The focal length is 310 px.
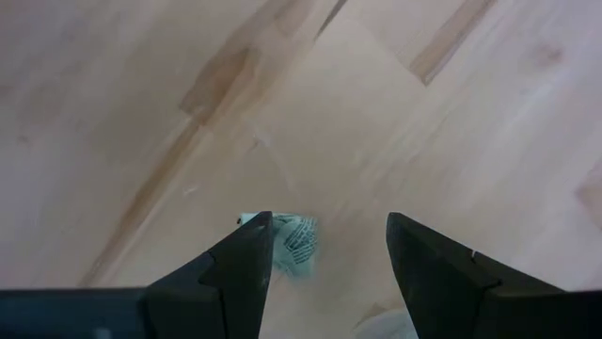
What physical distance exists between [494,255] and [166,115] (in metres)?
0.166

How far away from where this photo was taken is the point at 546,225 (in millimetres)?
158

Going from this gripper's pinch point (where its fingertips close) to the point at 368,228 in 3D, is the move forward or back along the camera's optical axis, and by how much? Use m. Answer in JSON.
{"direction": "forward", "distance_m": 0.027}

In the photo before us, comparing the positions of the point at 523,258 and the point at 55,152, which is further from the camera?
the point at 523,258

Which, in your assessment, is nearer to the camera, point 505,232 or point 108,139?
point 108,139

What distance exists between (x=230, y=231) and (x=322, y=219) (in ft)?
0.126

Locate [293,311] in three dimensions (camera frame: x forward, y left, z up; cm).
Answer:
(13.5, 0.4, -6.2)

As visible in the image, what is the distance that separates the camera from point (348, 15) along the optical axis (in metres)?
0.121

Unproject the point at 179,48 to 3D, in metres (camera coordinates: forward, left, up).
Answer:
(0.111, 0.046, 0.046)

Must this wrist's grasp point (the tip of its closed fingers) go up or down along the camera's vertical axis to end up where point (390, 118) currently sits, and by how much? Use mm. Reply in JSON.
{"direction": "up", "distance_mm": 42}

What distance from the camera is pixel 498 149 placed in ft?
0.476

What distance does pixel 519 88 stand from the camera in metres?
0.143

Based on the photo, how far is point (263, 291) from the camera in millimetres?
90

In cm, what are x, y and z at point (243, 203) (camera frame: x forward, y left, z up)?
(12.4, 2.5, -1.3)

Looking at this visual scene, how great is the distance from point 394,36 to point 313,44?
35mm

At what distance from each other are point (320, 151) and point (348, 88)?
0.092 ft

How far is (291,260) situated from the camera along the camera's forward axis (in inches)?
4.96

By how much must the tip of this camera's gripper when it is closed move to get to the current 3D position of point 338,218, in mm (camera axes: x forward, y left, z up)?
(23, -5, -1)

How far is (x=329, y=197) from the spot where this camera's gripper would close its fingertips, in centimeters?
2.3

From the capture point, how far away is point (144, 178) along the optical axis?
11.6cm

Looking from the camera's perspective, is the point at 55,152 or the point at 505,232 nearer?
the point at 55,152

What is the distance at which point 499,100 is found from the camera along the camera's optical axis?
0.465 feet

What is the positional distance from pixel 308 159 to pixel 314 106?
0.071ft

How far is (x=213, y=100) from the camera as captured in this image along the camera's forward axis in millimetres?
116

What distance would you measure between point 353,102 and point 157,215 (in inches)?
3.57
